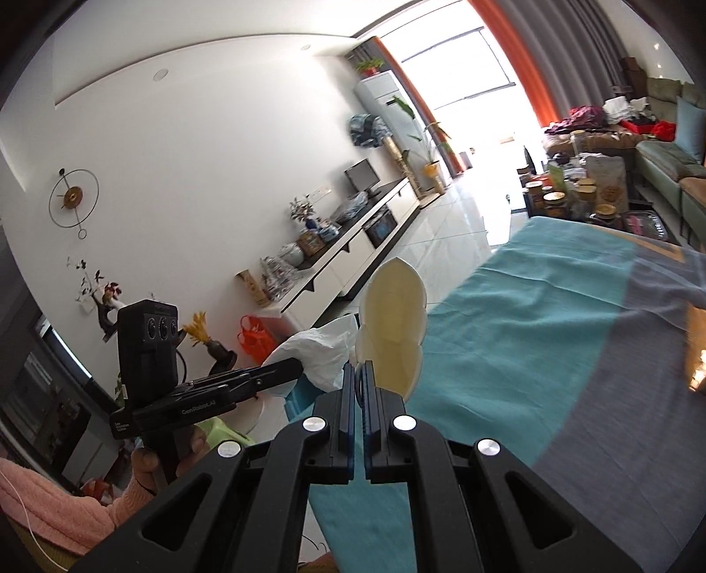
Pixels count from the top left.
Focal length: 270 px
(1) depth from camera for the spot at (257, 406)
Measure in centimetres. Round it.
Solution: 162 cm.
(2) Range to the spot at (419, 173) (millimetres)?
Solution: 2956 mm from the camera.
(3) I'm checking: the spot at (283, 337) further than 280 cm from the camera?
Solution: no
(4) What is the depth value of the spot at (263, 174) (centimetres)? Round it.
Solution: 193 cm, roughly.
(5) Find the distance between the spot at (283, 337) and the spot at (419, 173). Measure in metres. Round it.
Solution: Somewhere around 2.50 m.
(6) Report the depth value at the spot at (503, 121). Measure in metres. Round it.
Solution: Roughly 2.56 m.
